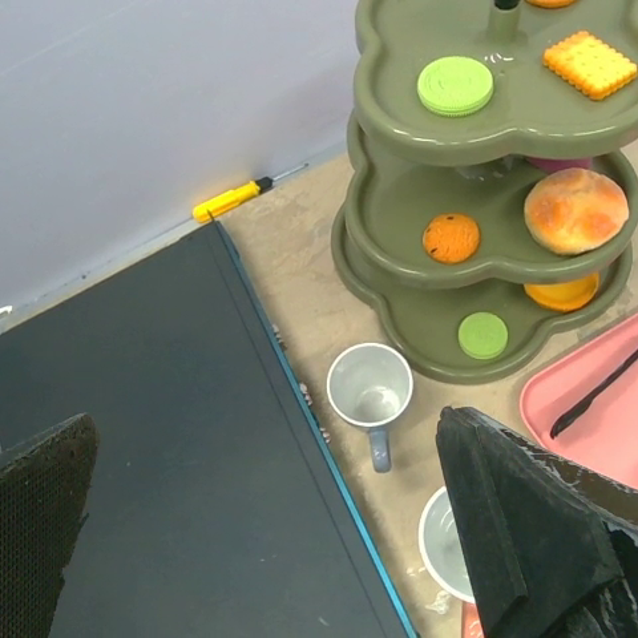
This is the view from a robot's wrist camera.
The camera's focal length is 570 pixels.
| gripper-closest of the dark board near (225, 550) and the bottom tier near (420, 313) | dark board |
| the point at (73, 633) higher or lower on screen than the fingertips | lower |
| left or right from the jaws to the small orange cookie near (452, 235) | right |
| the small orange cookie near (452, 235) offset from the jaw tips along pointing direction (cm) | 25.4 |
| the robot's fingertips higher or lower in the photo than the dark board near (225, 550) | higher |
